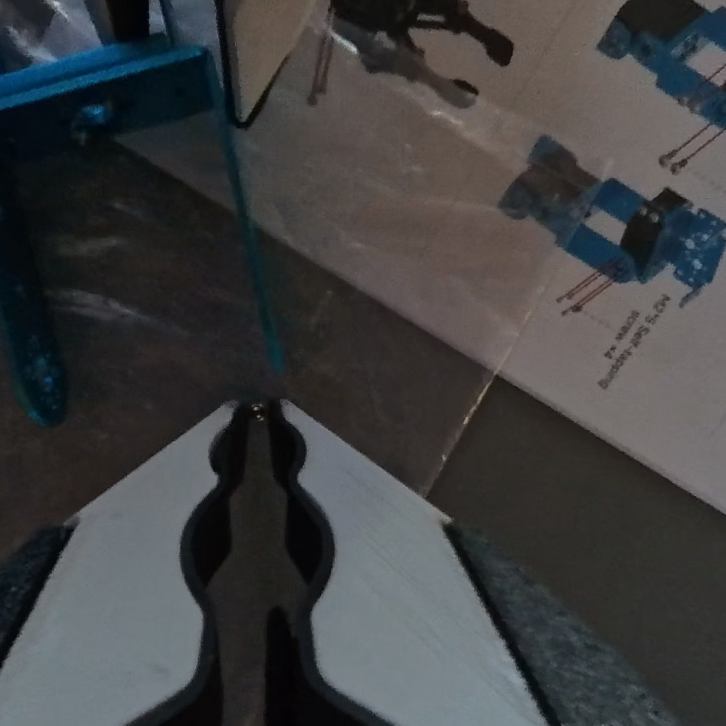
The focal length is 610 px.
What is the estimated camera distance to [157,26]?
0.15 m

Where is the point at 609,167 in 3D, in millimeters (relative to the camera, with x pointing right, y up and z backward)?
(55, 43, -164)

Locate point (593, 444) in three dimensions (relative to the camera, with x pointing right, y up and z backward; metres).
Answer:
(0.056, -0.023, -0.164)

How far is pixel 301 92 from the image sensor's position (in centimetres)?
15.5

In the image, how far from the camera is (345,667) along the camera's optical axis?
68 millimetres

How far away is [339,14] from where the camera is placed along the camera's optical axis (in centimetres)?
15.6

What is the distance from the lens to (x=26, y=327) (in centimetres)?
13.1

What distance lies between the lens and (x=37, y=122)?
13.1cm

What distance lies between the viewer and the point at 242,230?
14.6cm

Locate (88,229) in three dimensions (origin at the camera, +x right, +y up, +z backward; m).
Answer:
(-0.068, 0.032, -0.148)

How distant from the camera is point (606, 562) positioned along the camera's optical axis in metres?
0.17

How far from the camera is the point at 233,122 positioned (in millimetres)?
151

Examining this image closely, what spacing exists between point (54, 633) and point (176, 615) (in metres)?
0.01

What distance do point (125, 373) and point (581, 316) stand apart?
113 millimetres
